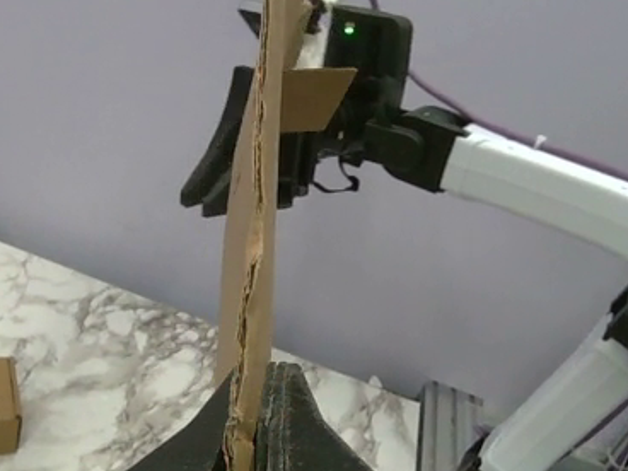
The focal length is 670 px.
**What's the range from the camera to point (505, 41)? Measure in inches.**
about 30.5in

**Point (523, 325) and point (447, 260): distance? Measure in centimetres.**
about 14.5cm

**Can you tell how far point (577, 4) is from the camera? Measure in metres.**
about 0.746m

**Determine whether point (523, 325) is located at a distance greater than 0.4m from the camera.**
yes

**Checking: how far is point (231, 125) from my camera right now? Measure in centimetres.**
about 53.7cm

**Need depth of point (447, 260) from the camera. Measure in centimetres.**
about 91.3cm

